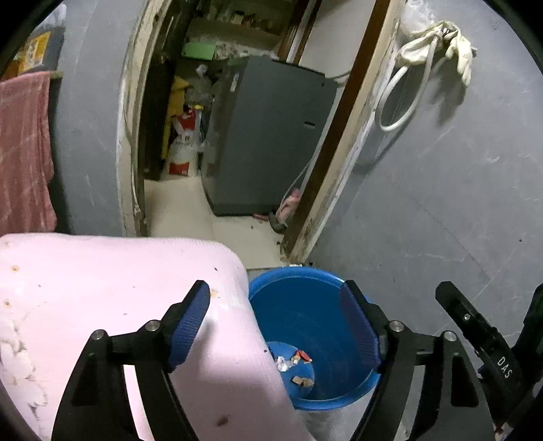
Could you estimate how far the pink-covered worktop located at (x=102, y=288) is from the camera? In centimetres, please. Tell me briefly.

15.4cm, roughly.

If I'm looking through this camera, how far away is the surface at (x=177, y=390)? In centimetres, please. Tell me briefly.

Estimated at 11.0cm.

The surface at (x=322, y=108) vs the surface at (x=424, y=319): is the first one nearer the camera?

no

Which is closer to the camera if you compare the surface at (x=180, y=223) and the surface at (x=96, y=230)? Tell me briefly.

Should be the surface at (x=96, y=230).

